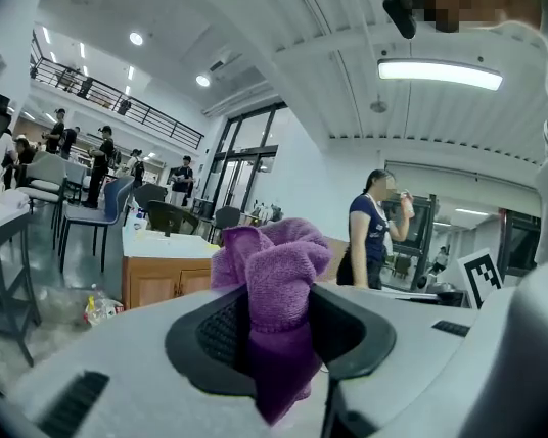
Need depth of the cabinet at pixel x=161, y=280 from the camera. (in meters) Format: JSON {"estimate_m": 0.7}
need distance the cabinet at pixel x=161, y=280 to the cloth at pixel x=279, y=265
(in meters) Format: JSON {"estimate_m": 0.9}
Need to know the nearer one: pixel x=395, y=242 or the cloth at pixel x=279, y=265. Format: JSON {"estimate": "cloth at pixel x=279, y=265"}
What is the distance between the camera and pixel x=379, y=87? (in meters) Format: JSON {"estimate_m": 1.2}
Say whether pixel x=410, y=244 is located less than 3.9 meters from the camera that shot this. Format: JSON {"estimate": true}
